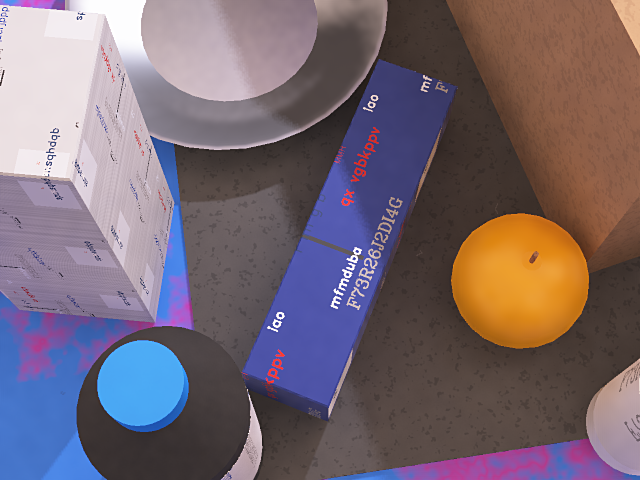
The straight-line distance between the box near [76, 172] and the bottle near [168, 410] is 9.0 centimetres.
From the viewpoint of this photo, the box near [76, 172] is 35.2 centimetres away.
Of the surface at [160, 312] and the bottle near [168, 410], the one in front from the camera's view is the bottle near [168, 410].
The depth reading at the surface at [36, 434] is 50.3 centimetres.
